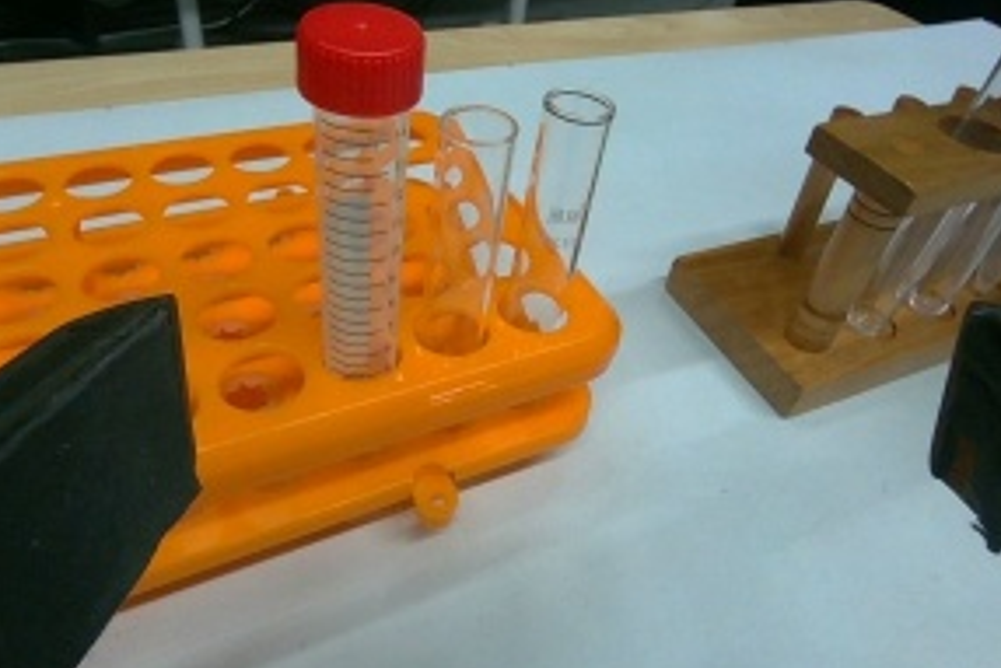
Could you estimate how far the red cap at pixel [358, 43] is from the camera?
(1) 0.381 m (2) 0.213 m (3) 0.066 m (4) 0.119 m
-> 4
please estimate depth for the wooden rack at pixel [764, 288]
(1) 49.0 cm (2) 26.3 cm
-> 2
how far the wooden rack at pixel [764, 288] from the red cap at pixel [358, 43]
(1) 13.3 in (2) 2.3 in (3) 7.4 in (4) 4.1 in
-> 3
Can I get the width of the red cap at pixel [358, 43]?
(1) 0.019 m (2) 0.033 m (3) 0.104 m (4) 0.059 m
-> 1
